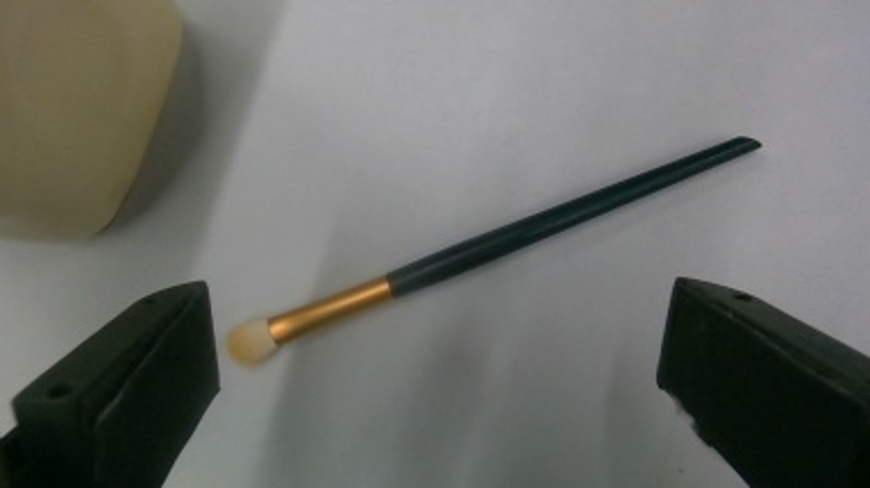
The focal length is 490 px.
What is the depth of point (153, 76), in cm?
13.6
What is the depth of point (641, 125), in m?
0.140
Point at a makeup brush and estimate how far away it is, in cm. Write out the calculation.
Pixel: (255, 337)
Opposite edges: (230, 352), (701, 149)
Apparent size = √((701 − 230)² + (352 − 149)²) = 513 px
Actual size ≈ 14.7 cm
Distance from the camera = focal length × actual size / apparent size = 490 × 14.7 / 513 = 14.0 cm
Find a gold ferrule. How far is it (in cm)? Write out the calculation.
Pixel: (362, 296)
Opposite edges: (272, 332), (389, 288)
Apparent size = √((389 − 272)² + (332 − 288)²) = 125 px
Actual size ≈ 3.5 cm
Distance from the camera = focal length × actual size / apparent size = 490 × 3.5 / 125 = 13.7 cm
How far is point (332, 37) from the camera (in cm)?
14.7
